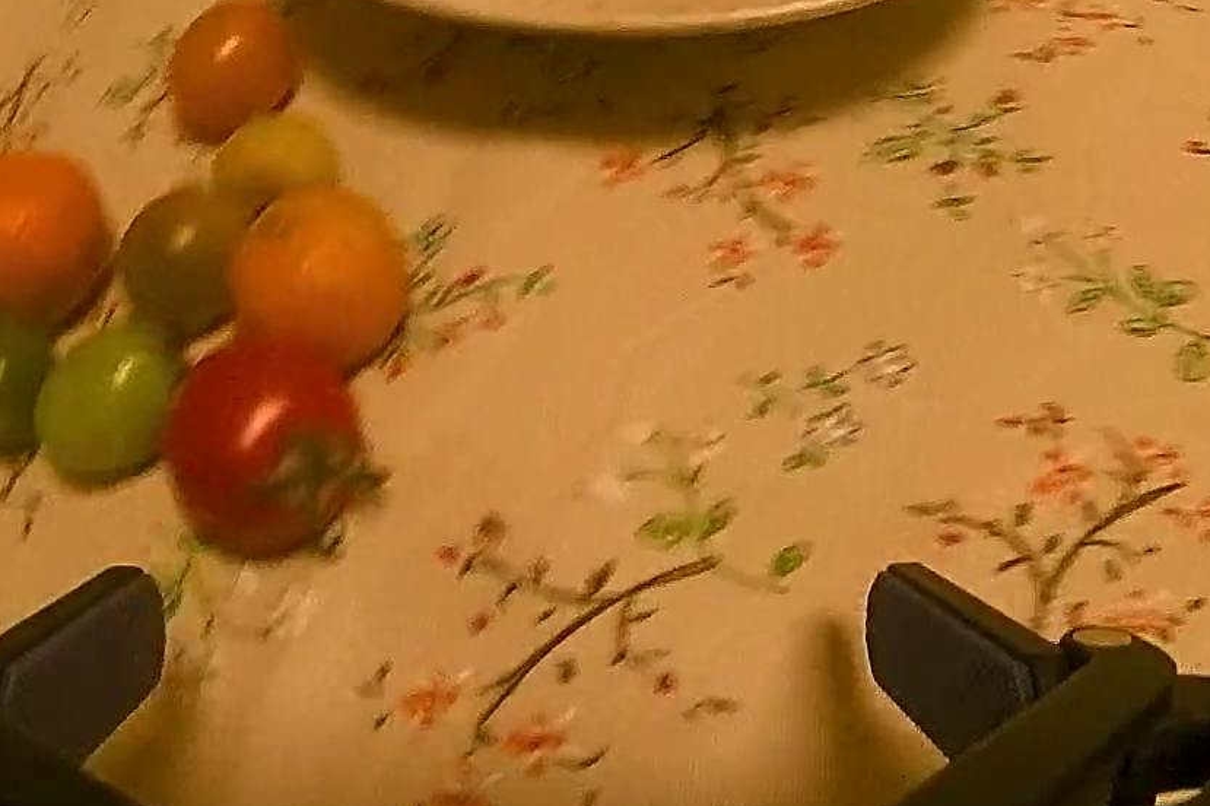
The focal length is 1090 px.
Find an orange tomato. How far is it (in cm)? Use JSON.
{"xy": [317, 263], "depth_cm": 19.7}
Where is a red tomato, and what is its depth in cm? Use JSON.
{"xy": [260, 441], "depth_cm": 17.5}
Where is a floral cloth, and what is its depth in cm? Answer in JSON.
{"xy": [1209, 276], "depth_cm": 18.7}
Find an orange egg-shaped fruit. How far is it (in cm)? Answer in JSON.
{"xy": [16, 237], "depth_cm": 21.1}
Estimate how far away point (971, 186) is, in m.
0.213
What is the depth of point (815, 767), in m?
0.151
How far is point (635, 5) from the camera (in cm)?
24.4
